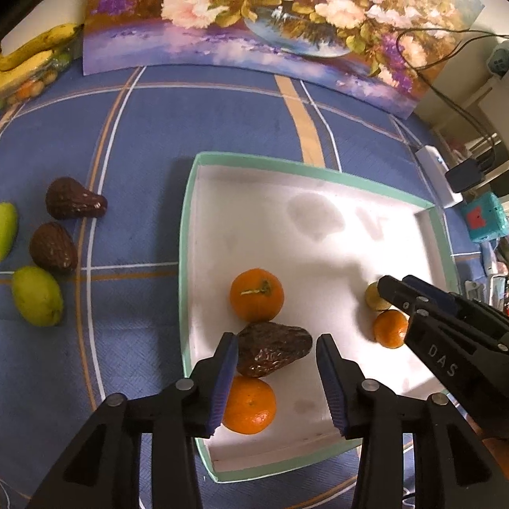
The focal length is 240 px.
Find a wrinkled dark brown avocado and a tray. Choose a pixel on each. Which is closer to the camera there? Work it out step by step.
Wrinkled dark brown avocado: pixel (267, 345), depth: about 13.4 cm
Tray: pixel (325, 230), depth: about 21.1 cm
Comparison: 13.4 < 21.1
Closer to the camera: wrinkled dark brown avocado
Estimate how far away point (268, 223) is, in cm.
19.2
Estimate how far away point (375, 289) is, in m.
0.190
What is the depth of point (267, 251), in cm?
18.6
